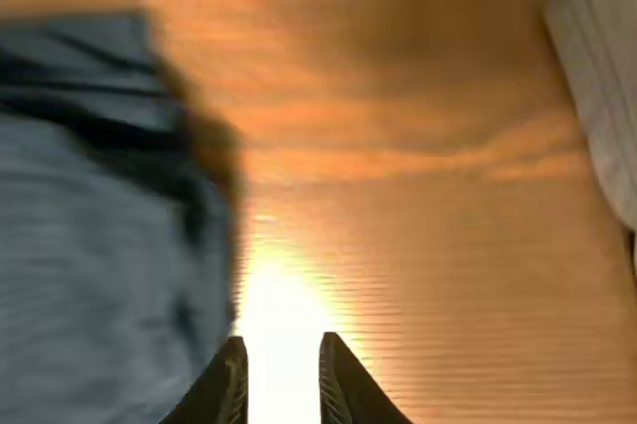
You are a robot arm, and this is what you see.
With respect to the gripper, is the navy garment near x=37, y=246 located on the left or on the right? left
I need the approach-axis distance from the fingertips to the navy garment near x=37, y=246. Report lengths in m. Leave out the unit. 0.159
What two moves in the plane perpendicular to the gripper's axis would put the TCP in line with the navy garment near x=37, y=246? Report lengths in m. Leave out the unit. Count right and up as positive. (-0.162, -0.054)
